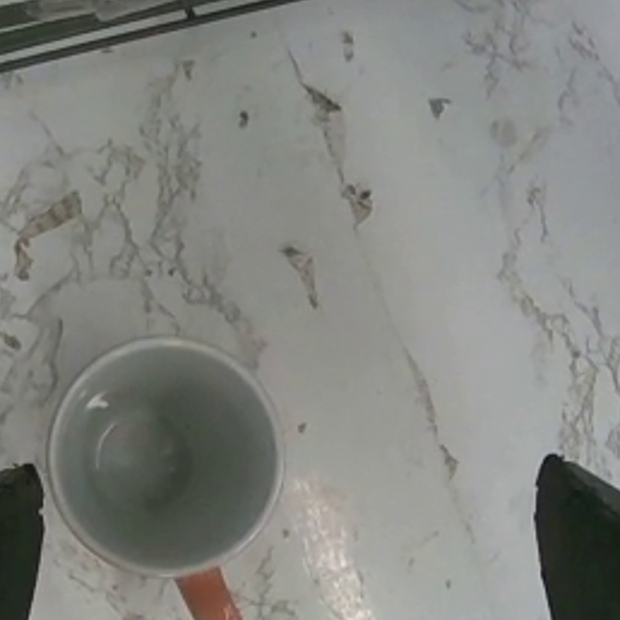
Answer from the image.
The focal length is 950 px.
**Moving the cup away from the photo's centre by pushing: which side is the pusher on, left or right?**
right

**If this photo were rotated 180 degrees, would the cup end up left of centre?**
no

